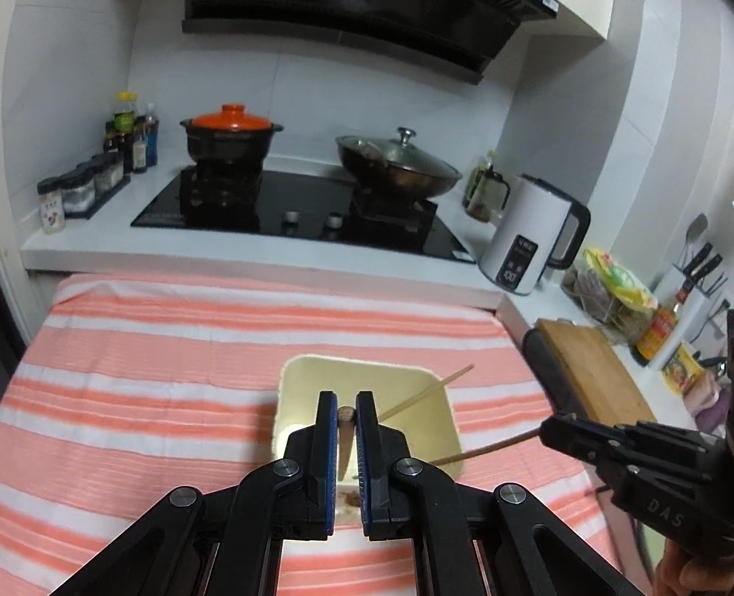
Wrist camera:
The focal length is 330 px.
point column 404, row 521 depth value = 0.065 meters
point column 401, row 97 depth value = 0.921 meters
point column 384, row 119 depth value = 0.958 meters
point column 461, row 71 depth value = 0.825 meters
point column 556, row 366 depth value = 0.508 meters
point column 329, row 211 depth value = 0.767 meters
